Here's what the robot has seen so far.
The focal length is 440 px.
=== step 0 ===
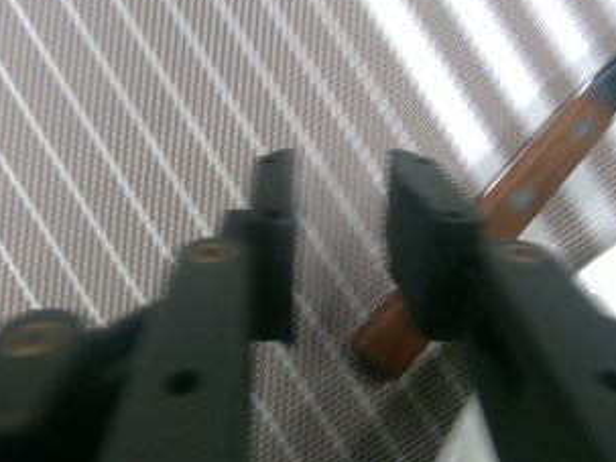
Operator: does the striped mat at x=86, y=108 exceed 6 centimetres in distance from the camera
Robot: Yes
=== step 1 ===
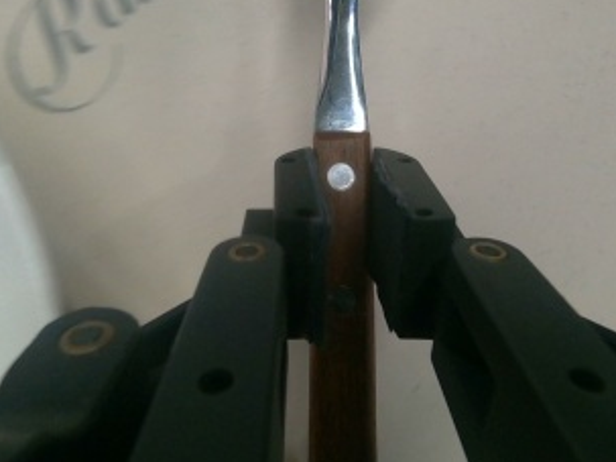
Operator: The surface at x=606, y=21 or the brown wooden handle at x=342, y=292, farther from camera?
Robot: The surface at x=606, y=21
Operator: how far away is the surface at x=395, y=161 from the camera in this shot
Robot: Roughly 10.3 centimetres
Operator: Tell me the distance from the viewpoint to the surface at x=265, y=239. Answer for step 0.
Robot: Roughly 8.2 centimetres
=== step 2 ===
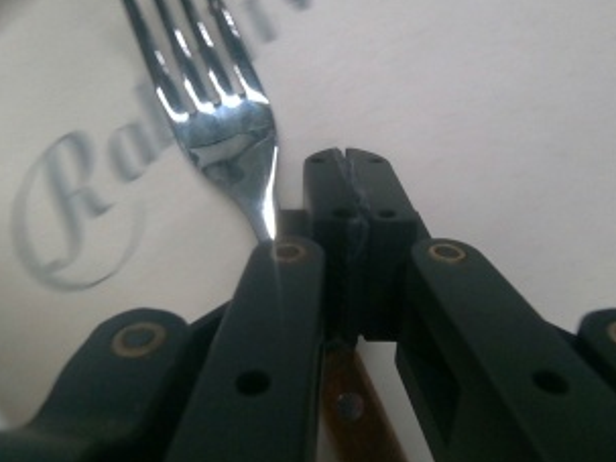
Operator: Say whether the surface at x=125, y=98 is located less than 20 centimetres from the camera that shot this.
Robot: Yes
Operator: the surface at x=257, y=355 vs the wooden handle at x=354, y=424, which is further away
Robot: The wooden handle at x=354, y=424
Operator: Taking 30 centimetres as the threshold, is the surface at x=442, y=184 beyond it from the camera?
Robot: No
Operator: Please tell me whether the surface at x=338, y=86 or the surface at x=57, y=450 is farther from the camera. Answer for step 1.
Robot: The surface at x=338, y=86
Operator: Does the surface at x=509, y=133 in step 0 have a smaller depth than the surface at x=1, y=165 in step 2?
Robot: No
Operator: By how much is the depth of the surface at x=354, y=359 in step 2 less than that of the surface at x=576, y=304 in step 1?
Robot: 4.1 centimetres
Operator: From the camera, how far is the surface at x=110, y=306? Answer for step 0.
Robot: Roughly 12.1 centimetres
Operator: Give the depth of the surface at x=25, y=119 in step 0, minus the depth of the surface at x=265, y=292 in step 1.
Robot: 5.2 centimetres
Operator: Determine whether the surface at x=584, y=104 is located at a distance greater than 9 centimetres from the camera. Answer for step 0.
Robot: Yes
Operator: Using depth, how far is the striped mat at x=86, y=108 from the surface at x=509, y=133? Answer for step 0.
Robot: Roughly 12.3 centimetres
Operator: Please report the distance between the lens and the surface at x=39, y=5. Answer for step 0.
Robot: Roughly 12.4 centimetres
